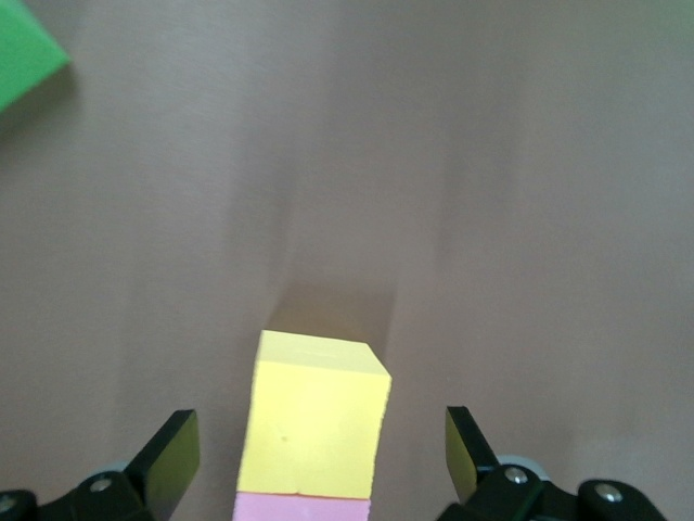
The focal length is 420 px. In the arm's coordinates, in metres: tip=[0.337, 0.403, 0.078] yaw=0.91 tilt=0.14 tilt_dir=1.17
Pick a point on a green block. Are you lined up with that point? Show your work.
Green block: pixel (29, 54)
Where the gripper would land: (317, 389)
Offset right in the picture: about -0.130 m
Offset up in the picture: about 0.155 m
Picture right, in the arm's axes = (cos(yaw), sin(yaw)) = (cos(0.91), sin(0.91)) = (0.614, 0.790)
Picture up, in the arm's axes = (-sin(yaw), cos(yaw)) = (-0.790, 0.614)
Move = offset right * picture right + offset up * picture up = -0.130 * (0.614, 0.790) + 0.155 * (-0.790, 0.614) = (-0.202, -0.008) m
Target = tip + move = (0.337, 0.403) + (-0.202, -0.008) = (0.135, 0.395) m
Length of the move = sqrt((-0.202)^2 + (-0.008)^2) = 0.202 m
Lined up (within 0.02 m)? 0.202 >= 0.02, so no
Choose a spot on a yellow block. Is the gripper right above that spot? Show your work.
Yellow block: pixel (321, 390)
Where the gripper would land: (317, 389)
Offset right in the picture: about 0.002 m
Offset up in the picture: about 0.000 m
Picture right, in the arm's axes = (cos(yaw), sin(yaw)) = (cos(0.91), sin(0.91)) = (0.614, 0.790)
Picture up, in the arm's axes = (-sin(yaw), cos(yaw)) = (-0.790, 0.614)
Move = offset right * picture right + offset up * picture up = 0.002 * (0.614, 0.790) + 0.000 * (-0.790, 0.614) = (0.001, 0.002) m
Target = tip + move = (0.337, 0.403) + (0.001, 0.002) = (0.338, 0.405) m
Length of the move = sqrt(0.001^2 + 0.002^2) = 0.002 m
Lined up (within 0.02 m)? 0.002 < 0.02, so yes
